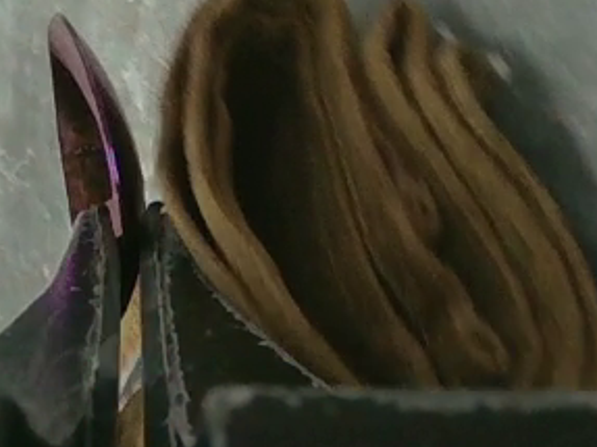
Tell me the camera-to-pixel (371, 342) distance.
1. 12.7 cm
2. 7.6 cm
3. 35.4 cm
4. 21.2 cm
1
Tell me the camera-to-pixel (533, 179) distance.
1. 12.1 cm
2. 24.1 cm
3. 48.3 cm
1
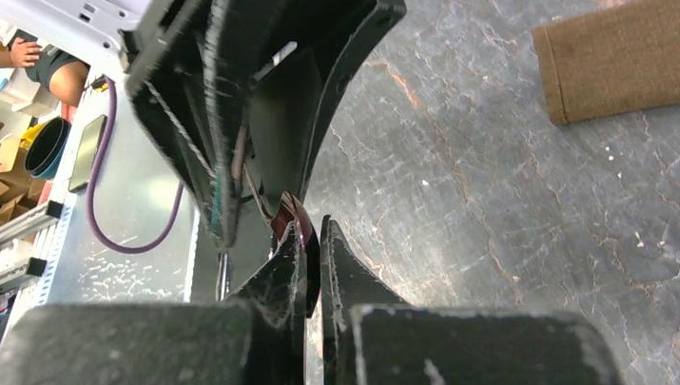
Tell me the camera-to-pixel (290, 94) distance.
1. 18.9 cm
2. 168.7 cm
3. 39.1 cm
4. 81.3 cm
1
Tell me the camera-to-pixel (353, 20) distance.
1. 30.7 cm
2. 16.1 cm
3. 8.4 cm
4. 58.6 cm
2
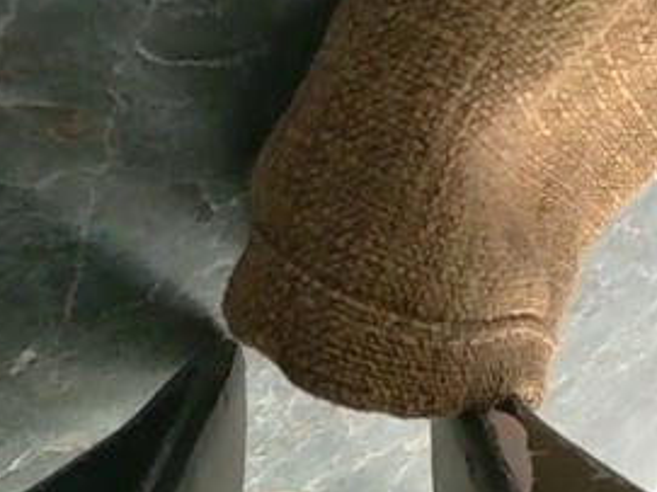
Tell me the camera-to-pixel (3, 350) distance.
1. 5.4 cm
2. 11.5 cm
2
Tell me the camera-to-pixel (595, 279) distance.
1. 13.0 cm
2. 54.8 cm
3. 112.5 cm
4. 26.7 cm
4
